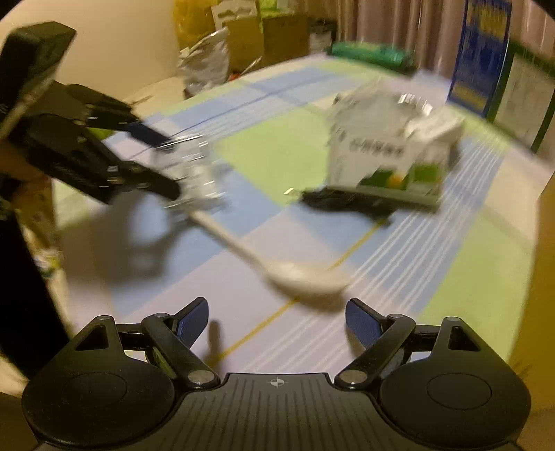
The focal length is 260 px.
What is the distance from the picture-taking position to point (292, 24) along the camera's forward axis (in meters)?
0.959

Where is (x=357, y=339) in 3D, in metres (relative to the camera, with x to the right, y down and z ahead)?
(0.052, 0.065, 0.154)

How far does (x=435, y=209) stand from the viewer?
0.221 metres

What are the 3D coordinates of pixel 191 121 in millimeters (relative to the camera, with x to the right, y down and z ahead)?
(-129, -180, 351)

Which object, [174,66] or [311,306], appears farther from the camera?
[174,66]

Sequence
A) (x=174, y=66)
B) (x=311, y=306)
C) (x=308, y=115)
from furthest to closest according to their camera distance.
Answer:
1. (x=174, y=66)
2. (x=308, y=115)
3. (x=311, y=306)

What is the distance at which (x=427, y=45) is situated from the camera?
0.898 meters

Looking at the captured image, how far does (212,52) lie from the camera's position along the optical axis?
91.1 cm

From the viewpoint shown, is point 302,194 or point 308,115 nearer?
point 302,194

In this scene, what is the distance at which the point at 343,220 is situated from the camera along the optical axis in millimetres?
216

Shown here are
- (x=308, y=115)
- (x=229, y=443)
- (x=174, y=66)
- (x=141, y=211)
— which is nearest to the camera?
(x=229, y=443)

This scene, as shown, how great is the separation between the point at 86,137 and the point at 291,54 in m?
1.314

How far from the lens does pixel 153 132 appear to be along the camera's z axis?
0.730 ft

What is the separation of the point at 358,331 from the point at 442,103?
49.8cm

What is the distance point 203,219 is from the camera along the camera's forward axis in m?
0.221

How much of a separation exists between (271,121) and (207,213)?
0.584 ft

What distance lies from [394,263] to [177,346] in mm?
171

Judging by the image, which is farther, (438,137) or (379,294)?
(438,137)

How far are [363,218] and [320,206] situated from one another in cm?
3.9

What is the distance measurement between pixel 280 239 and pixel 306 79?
14.94 inches

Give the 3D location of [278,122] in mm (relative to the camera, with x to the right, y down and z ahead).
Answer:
(2, -157, 326)

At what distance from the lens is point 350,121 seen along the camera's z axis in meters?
0.272

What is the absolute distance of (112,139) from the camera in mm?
360
